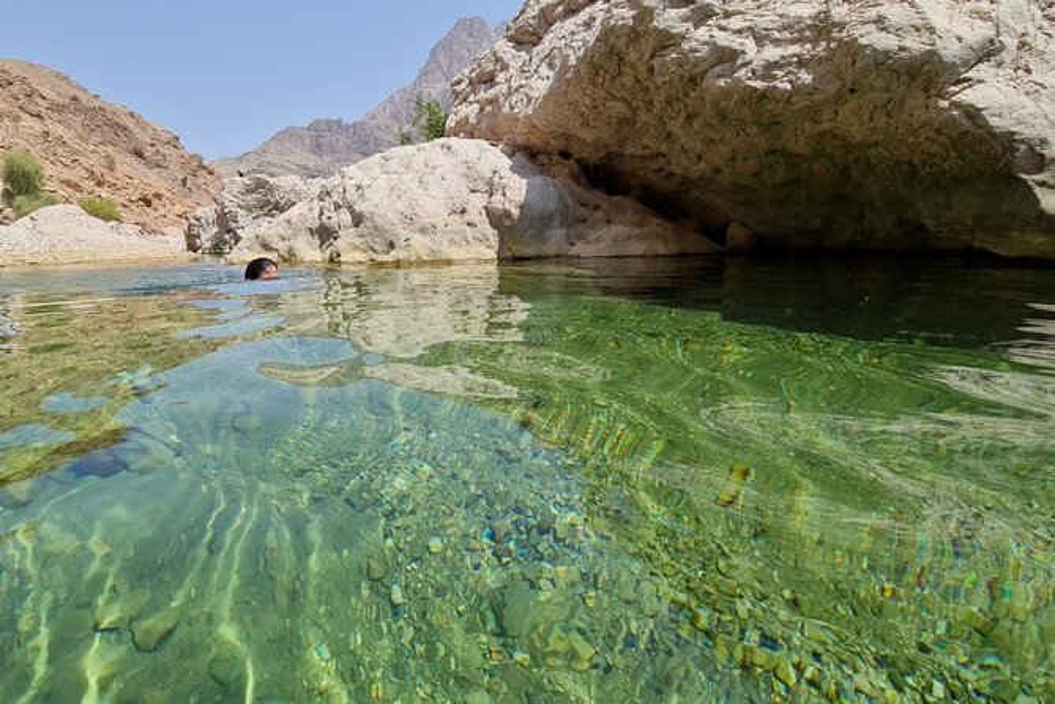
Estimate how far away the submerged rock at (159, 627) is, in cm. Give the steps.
Endpoints: (132, 637), (182, 614)
True size ≈ 10.1 cm
Size in pixels = √((182 − 132)² + (637 − 614)²) = 55 px
Focal length ≈ 570 px
Depth = focal length × true size / size in pixels = 570 × 10.1 / 55 = 104.7 cm
